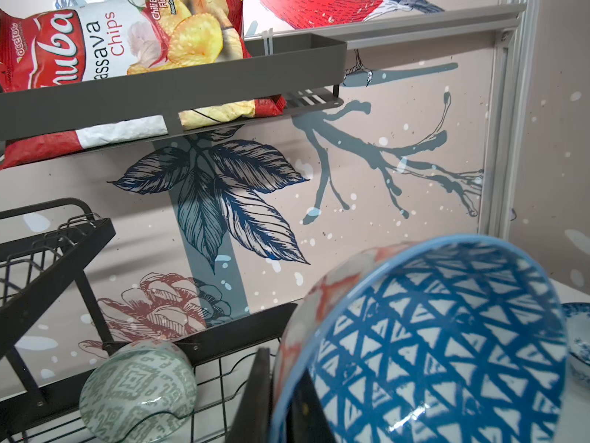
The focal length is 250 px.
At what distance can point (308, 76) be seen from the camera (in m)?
0.267

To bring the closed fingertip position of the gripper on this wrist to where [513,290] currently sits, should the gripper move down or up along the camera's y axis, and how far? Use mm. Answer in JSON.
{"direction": "up", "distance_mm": 25}

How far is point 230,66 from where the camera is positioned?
23.4cm

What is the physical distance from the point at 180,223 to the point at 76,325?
9.86 inches

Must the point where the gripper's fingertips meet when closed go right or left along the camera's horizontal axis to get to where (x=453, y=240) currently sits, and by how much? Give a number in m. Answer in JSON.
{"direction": "right", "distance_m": 0.057}

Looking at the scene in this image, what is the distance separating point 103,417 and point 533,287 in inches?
15.69

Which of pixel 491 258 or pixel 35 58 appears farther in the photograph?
pixel 35 58

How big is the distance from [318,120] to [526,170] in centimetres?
42.7

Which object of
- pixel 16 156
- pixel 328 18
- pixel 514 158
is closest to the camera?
pixel 16 156

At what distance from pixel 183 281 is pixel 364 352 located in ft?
1.375

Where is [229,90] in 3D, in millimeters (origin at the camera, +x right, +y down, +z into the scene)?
(-67, -125, 247)

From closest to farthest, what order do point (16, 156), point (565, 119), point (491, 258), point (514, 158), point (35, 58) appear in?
1. point (491, 258)
2. point (16, 156)
3. point (35, 58)
4. point (565, 119)
5. point (514, 158)

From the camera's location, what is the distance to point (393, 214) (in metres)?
0.550

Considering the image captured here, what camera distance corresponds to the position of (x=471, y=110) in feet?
1.717

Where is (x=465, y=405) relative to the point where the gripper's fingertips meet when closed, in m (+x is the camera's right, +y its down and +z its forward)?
(0.082, 0.026, 0.021)

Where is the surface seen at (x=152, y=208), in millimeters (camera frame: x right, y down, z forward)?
(-246, -22, 409)

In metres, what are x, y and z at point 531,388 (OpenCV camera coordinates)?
(0.092, 0.061, 0.106)

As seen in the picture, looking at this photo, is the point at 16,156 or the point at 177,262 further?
the point at 177,262

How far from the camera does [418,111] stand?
0.497 metres

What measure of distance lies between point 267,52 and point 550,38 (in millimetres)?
478

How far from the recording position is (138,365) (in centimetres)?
30.4

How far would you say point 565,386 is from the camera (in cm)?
10.1

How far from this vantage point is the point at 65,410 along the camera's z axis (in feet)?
1.002

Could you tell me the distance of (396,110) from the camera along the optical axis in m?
0.486

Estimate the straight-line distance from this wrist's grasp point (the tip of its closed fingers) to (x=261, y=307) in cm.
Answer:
43.5

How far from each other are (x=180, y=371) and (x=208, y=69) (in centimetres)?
33.3

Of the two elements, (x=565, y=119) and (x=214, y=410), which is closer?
(x=214, y=410)
